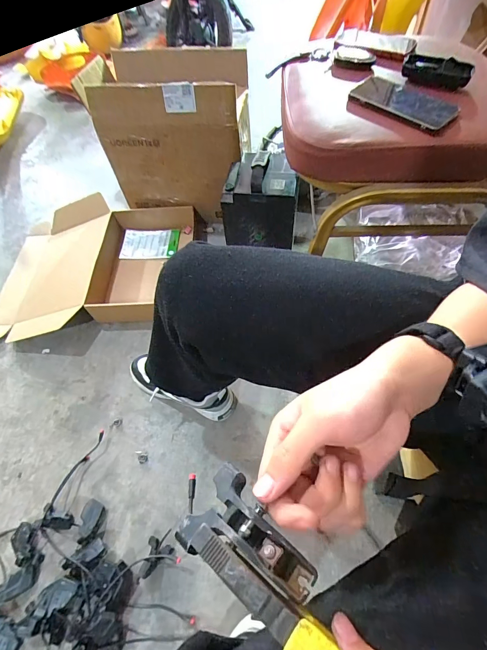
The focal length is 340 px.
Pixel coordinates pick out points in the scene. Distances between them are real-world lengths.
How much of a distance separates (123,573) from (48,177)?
4.540 ft

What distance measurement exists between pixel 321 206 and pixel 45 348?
972 millimetres

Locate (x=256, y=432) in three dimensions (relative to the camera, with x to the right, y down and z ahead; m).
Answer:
(0.030, 0.246, 0.768)

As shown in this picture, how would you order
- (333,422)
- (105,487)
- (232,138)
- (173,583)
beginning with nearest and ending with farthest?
(333,422)
(173,583)
(105,487)
(232,138)

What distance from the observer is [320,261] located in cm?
34.9

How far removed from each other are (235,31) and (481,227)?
167.6 centimetres

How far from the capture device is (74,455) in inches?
29.96

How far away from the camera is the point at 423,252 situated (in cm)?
98.0

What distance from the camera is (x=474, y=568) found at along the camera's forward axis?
0.842ft

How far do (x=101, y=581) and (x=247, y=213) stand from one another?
834 millimetres

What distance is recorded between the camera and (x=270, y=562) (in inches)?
7.27

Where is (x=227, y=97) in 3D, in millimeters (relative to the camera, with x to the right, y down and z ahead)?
(-35, -517, 762)

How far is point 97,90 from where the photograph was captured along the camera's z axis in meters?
0.752

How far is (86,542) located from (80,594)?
0.270ft

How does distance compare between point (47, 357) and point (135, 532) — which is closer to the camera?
point (135, 532)

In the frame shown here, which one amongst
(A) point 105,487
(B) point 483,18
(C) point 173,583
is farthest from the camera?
(B) point 483,18

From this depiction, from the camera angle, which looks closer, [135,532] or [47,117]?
[135,532]

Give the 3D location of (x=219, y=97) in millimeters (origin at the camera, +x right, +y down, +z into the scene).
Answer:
(-54, -514, 757)

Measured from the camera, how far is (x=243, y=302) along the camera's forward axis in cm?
32.8

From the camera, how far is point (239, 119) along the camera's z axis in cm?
84.8

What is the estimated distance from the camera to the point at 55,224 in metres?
1.097

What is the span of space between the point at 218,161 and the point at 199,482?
0.814 m

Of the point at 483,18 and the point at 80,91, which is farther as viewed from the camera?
the point at 483,18
